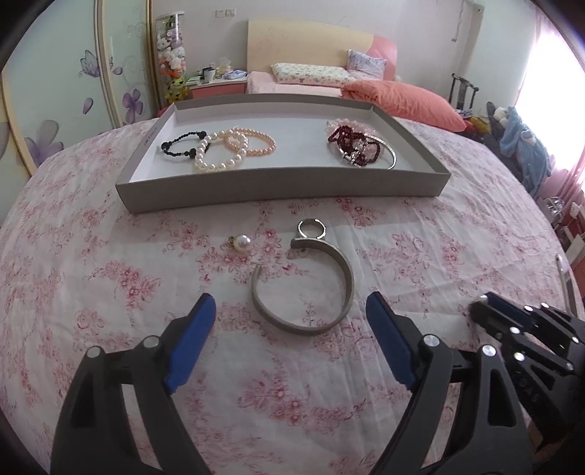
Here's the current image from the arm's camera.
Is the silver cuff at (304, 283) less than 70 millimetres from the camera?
no
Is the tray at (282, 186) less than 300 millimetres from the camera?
yes
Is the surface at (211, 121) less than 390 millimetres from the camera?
yes
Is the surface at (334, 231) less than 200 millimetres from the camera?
yes
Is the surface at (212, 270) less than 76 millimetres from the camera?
no
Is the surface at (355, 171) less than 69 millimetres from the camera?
no
